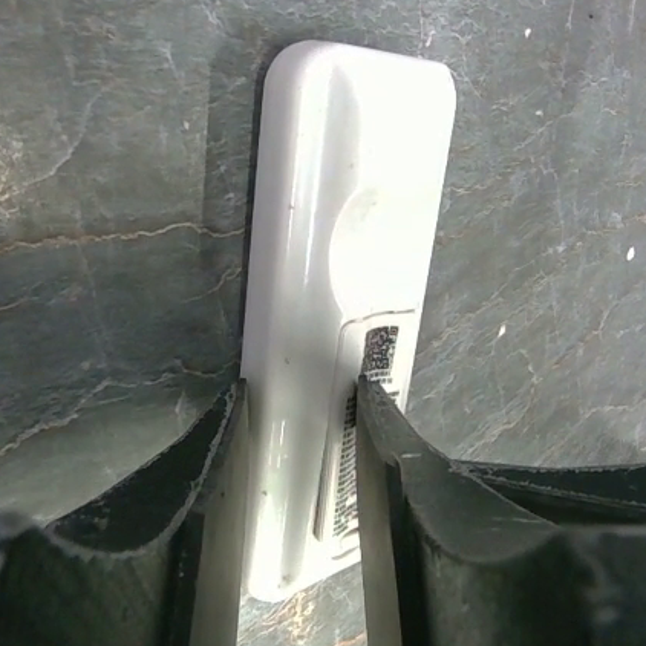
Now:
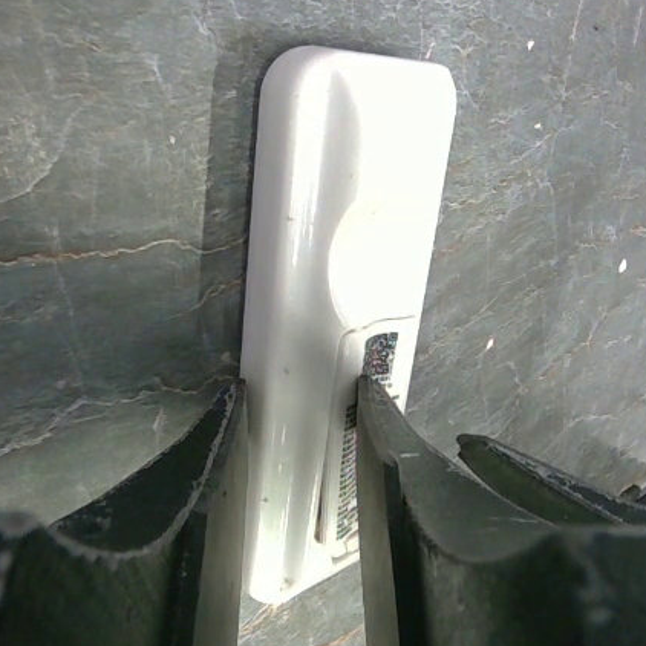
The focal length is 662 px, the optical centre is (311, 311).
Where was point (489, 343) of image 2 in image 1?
[501, 330]
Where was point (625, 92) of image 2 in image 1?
[623, 79]
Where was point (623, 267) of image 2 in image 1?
[631, 255]
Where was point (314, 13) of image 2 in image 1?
[317, 2]
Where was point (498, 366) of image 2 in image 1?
[511, 354]
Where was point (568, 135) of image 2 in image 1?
[569, 122]
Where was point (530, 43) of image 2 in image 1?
[527, 31]
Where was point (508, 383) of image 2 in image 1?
[522, 371]
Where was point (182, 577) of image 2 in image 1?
on the gripper
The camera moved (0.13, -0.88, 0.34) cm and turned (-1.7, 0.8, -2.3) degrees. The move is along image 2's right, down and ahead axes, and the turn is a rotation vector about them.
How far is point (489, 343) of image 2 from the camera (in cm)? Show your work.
In image 1: (501, 330)
Lens distortion: small
Without the rotation = (501, 330) rotated by (1.7, -0.8, 2.3) degrees = (490, 318)
Shift in y = 318 - 343 = -25 px
Pixels from centre = 318 - 311 = 7 px
Depth = (focal length × move down - pixels from centre × move ahead) / shift = (662 × (-0.88) - 7 × 0.34) / (-25) = (-582.56 - 2.38) / (-25) = -584.94 / (-25) = 23.4 cm
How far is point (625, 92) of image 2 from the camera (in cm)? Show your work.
In image 1: (623, 79)
Lens distortion: small
Without the rotation = (623, 79) rotated by (1.7, -0.8, 2.3) degrees = (624, 71)
Shift in y = 71 - 92 = -21 px
Pixels from centre = 71 - 311 = -240 px
Depth = (focal length × move down - pixels from centre × move ahead) / shift = (662 × (-0.88) - (-240) × 0.34) / (-21) = (-582.56 - (-81.6)) / (-21) = -500.96 / (-21) = 23.9 cm
